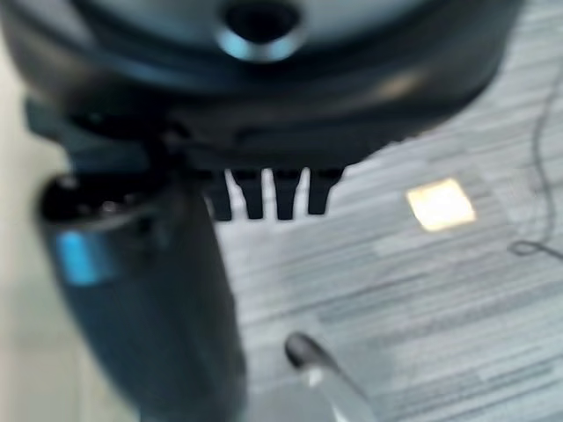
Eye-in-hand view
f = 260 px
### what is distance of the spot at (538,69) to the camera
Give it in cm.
about 70.0 centimetres

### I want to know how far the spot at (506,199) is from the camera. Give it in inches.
about 23.9 inches

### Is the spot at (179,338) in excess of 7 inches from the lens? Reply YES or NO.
NO

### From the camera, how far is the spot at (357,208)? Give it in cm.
about 65.8 centimetres

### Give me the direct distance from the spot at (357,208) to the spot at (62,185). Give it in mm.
about 642 millimetres

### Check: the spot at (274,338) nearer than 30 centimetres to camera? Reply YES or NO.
NO

